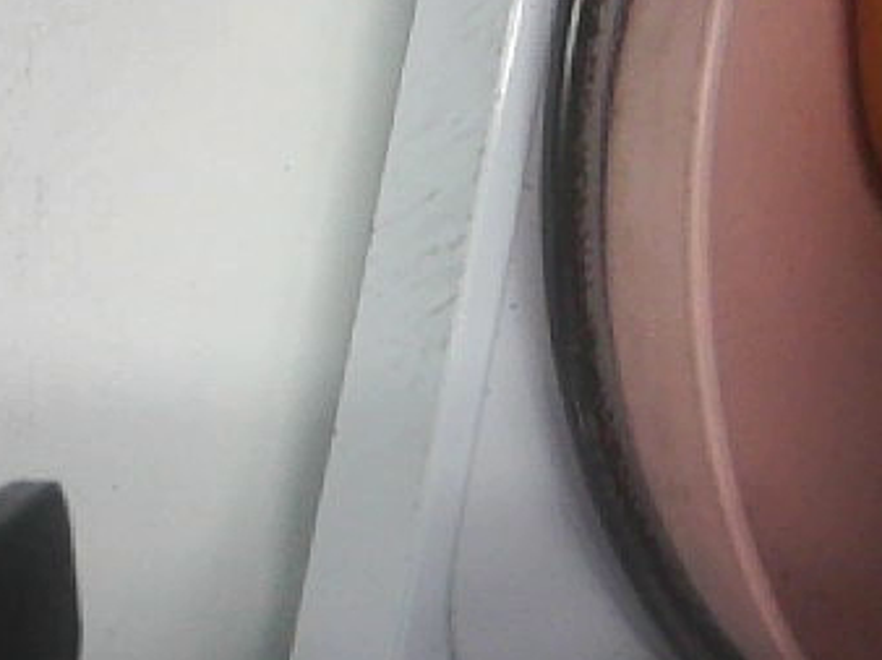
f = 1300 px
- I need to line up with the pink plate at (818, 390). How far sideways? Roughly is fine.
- Right by 54 mm.
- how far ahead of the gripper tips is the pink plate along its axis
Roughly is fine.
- Approx. 96 mm.
